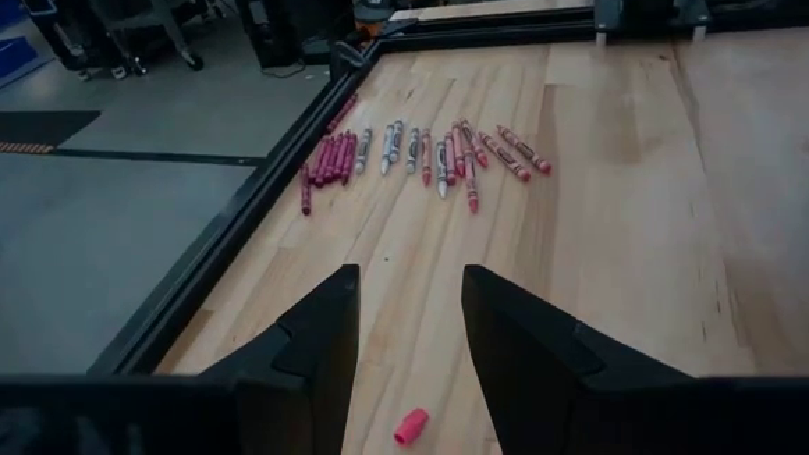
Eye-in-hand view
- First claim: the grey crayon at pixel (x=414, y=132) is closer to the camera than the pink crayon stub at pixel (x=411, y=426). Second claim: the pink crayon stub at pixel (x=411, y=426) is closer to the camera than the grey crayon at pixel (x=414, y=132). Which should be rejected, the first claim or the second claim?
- The first claim.
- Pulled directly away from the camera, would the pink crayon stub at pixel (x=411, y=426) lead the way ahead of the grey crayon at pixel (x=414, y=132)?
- No.
